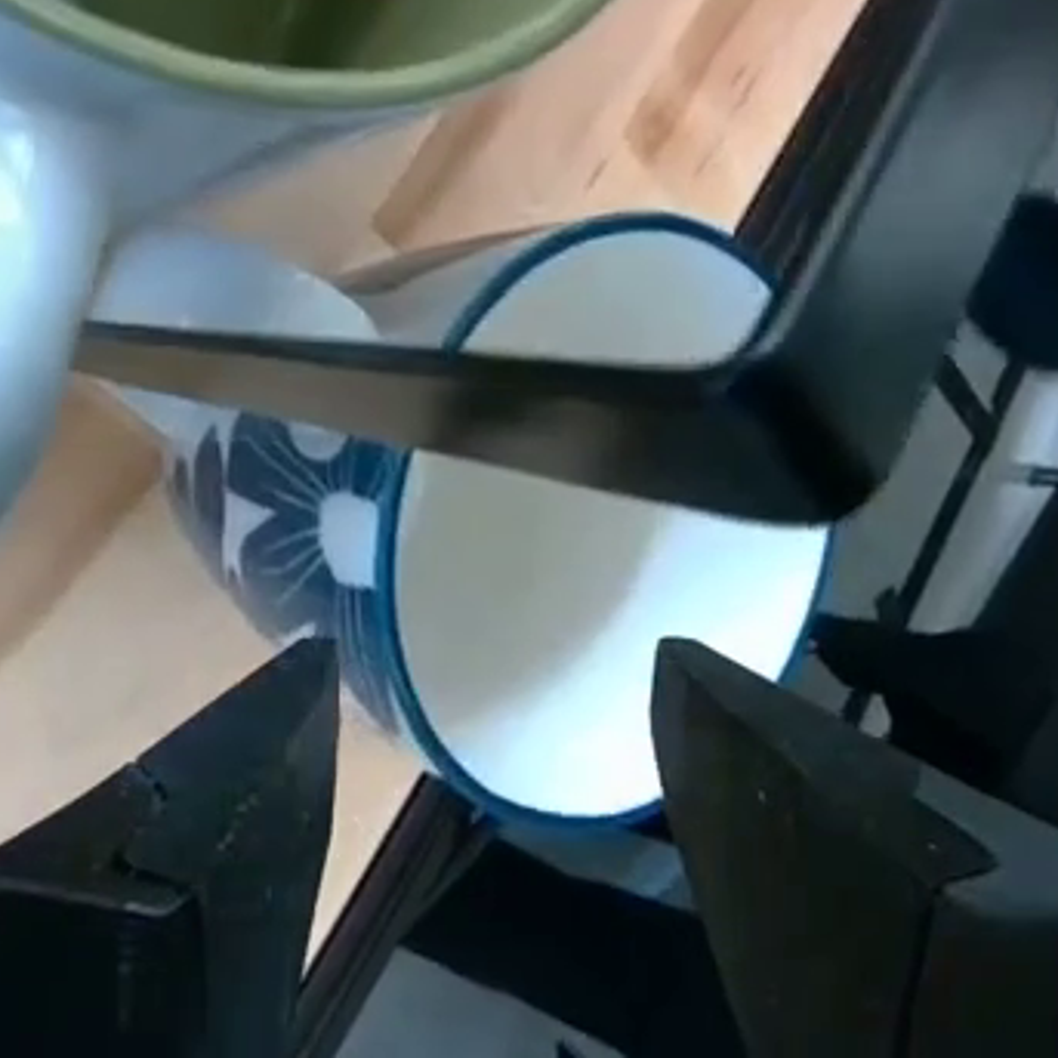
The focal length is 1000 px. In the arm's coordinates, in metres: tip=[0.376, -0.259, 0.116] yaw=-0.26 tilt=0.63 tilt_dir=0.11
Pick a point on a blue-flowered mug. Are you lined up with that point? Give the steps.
Blue-flowered mug: at (491, 581)
Where the gripper would land if lowered straight down: (405, 643)
Gap right in the picture ≈ 0.015 m
Gap up in the picture ≈ 0.006 m
Picture right, in the arm's axes = (cos(yaw), sin(yaw)) = (cos(-0.26), sin(-0.26)) = (0.966, -0.257)
Picture up, in the arm's axes = (-sin(yaw), cos(yaw)) = (0.257, 0.966)
Move = gap right × picture right + gap up × picture up = 0.015 × (0.966, -0.257) + 0.006 × (0.257, 0.966) = (0.016, 0.002) m
Goal = tip + move = (0.376, -0.259) + (0.016, 0.002) = (0.392, -0.257) m
Distance to move = √(0.016² + 0.002²) = 0.016 m
Lined up (within 0.02 m)? 0.016 < 0.02, so yes
